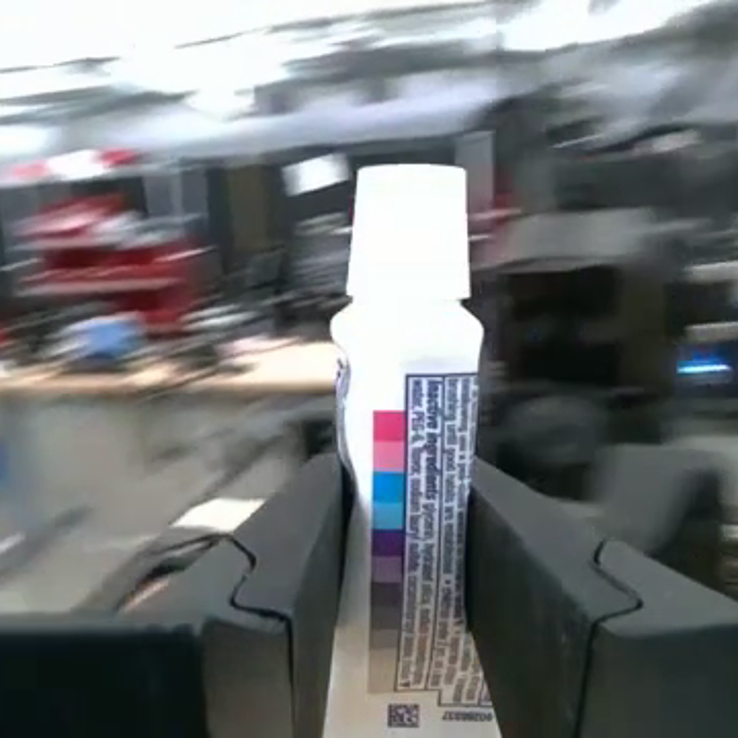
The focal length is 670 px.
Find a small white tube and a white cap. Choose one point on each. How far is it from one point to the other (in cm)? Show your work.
Small white tube: pixel (406, 687), depth ≈ 9.6 cm
White cap: pixel (411, 195), depth ≈ 8.6 cm
Gap in the image plane ≈ 6.9 cm
Depth gap = 9.6 − 8.6 = 1.0 cm
Total distance = √(gap in the image plane² + depth gap²) = √(6.9² + 1.0²) = 7.0 cm
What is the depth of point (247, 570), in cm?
6.8
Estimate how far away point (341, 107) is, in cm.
379.4
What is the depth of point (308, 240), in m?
3.59
